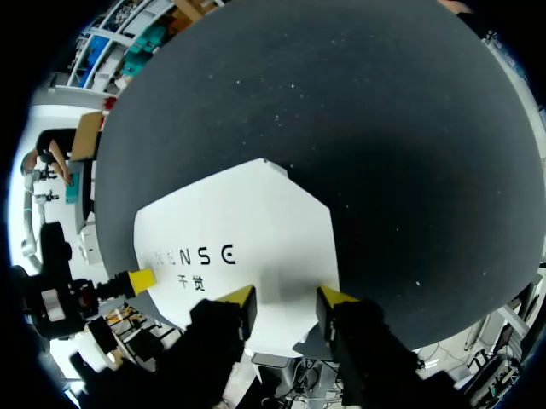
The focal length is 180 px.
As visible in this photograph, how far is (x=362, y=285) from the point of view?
0.140 meters

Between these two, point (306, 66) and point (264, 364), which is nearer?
point (306, 66)

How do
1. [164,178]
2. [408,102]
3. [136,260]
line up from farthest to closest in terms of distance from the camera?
1. [136,260]
2. [164,178]
3. [408,102]

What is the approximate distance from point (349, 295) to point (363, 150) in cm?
12.7

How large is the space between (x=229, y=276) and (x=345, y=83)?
208 millimetres

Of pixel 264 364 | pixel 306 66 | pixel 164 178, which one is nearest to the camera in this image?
pixel 306 66

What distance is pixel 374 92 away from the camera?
4.70 inches

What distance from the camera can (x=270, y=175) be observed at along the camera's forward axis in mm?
121

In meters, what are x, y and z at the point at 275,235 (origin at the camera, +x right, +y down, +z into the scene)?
(-0.007, 0.012, 0.126)

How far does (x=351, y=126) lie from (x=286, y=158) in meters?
0.064

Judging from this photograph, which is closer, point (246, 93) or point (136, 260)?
point (246, 93)

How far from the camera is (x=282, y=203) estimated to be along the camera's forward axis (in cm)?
12.2

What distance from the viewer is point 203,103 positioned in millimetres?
174

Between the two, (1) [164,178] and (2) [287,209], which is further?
(1) [164,178]

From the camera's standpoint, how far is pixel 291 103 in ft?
0.472

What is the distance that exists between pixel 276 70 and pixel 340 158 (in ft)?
0.407

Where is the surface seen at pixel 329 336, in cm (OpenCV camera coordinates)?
(2.4, 6.3, 7.9)

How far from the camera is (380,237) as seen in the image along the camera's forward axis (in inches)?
5.20

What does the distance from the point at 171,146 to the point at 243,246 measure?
185 millimetres

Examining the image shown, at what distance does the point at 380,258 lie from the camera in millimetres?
133

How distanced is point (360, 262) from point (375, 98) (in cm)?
14.9

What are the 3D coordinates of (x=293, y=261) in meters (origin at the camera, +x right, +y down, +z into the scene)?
(0.005, 0.030, 0.125)

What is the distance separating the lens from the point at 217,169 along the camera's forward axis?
173 millimetres
